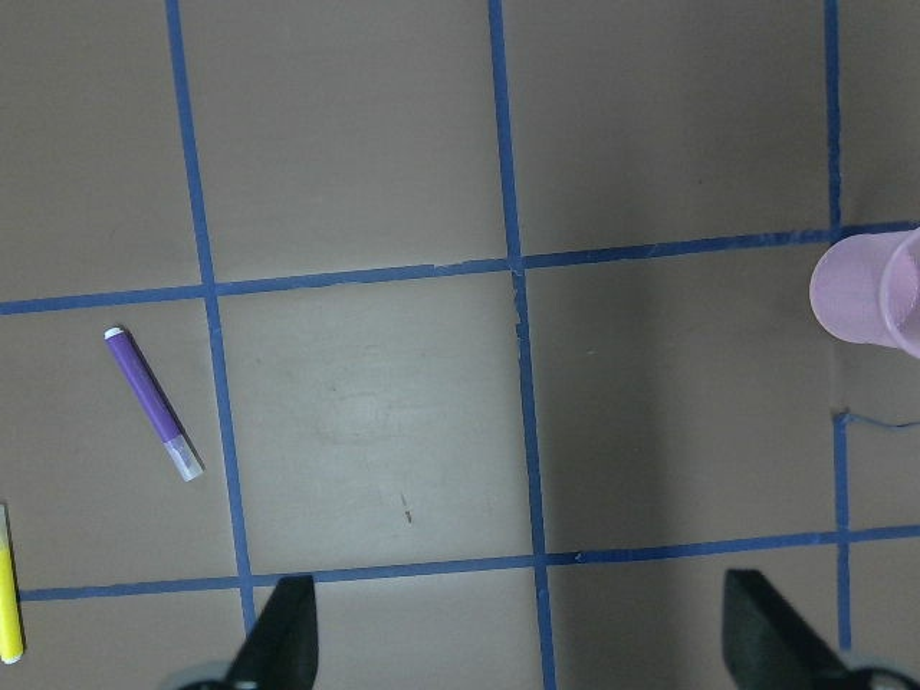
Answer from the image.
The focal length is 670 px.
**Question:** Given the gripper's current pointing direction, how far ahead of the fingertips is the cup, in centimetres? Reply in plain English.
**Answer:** Still 28.0 centimeters.

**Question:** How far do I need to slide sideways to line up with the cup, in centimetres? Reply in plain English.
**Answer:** It's 24.4 centimeters right.

